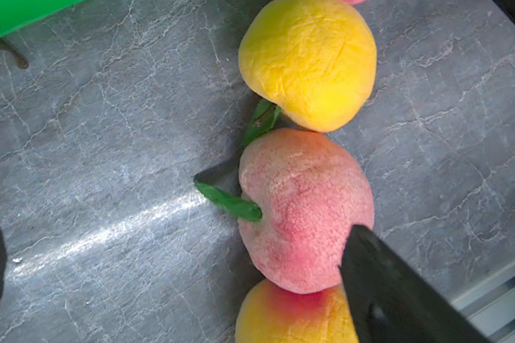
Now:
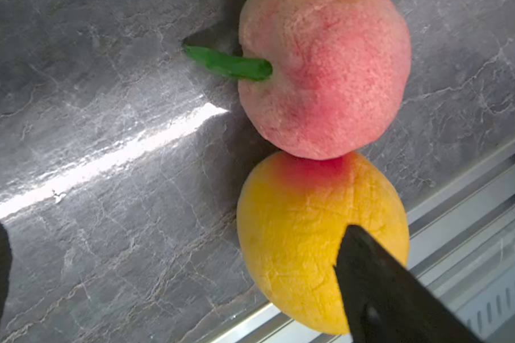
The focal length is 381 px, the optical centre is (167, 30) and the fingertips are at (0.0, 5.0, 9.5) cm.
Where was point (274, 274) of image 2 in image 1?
out of view
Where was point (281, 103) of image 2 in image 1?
[267, 245]
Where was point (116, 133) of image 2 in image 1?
[138, 252]
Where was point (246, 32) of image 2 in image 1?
[243, 178]
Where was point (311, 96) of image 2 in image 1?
[288, 246]
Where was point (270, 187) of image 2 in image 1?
[260, 313]
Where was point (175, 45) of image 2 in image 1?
[188, 180]
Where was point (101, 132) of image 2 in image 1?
[126, 251]
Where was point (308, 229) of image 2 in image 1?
out of view
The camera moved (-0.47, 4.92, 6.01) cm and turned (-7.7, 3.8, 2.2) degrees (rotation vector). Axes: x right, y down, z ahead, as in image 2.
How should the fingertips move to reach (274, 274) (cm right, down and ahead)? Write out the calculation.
Match in image 1: out of view, so can't triangulate
Depth ≈ 16.4 cm
Right of the camera ≈ 4.6 cm
Down from the camera ≈ 9.9 cm
Offset = (right, down, depth) − fingertips = (4.6, 9.9, 16.4) − (0.0, 5.0, 9.5) = (4.6, 4.9, 6.9) cm
Between the fingers? no
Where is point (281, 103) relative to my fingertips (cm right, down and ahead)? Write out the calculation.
Match in image 1: (267, 245)
Lens distortion: small, but non-square pixels can throw off triangulation
Depth ≈ 16.0 cm
Right of the camera ≈ 4.8 cm
Down from the camera ≈ 2.9 cm
Offset = (right, down, depth) − fingertips = (4.8, 2.9, 16.0) − (0.0, 5.0, 9.5) = (4.8, -2.1, 6.5) cm
Between the fingers? no
